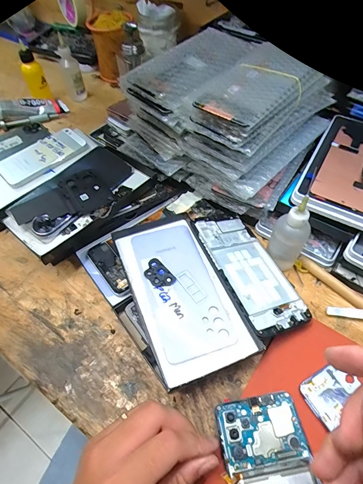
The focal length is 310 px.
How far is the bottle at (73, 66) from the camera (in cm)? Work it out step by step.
Opposite edges: (57, 32), (81, 101)
Real size ≈ 13.3 cm
Apparent size = √((81 − 57)² + (101 − 32)²) = 73 px
Distance = focal length × real size ÷ apparent size = 310 × 13.3 ÷ 73 = 56.5 cm
